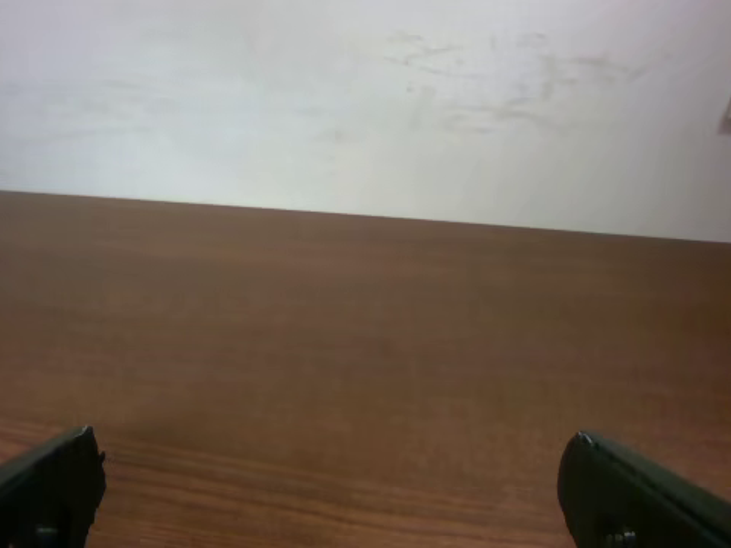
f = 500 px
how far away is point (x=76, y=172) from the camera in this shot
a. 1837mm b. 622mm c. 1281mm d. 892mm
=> b.
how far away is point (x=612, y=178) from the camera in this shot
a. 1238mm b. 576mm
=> b.
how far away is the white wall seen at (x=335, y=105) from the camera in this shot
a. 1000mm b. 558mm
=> b.
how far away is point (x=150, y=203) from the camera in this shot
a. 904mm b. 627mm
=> b.
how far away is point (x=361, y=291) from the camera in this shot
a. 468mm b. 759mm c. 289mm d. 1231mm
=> a.
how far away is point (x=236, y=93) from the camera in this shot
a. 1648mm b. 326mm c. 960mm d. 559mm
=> d.
